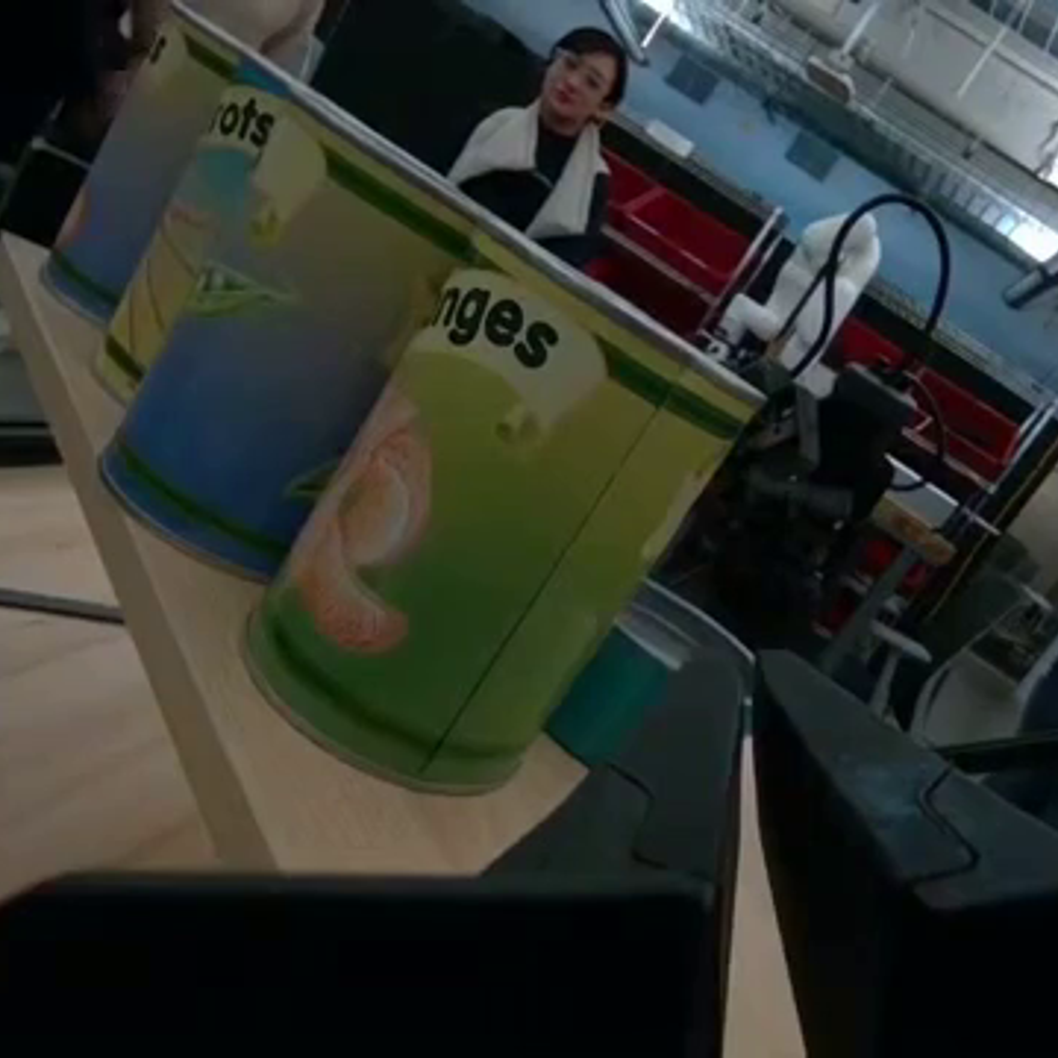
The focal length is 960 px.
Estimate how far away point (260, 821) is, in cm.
14.4
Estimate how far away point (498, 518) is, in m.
0.166
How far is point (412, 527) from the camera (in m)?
0.168
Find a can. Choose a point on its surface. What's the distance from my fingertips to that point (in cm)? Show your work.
Where the fingertips would meet: at (762, 704), depth ≈ 11.0 cm
Can: at (336, 248), depth ≈ 18.2 cm
Forward = object depth - fingertip depth = 18.2 - 11.0 = 7.2 cm
Right of the fingertips ≈ -7.5 cm
Down from the fingertips ≈ -7.4 cm
Distance = √(forward² + right² + down²) = √(7.2² + (-7.5)² + (-7.4)²) = 12.8 cm
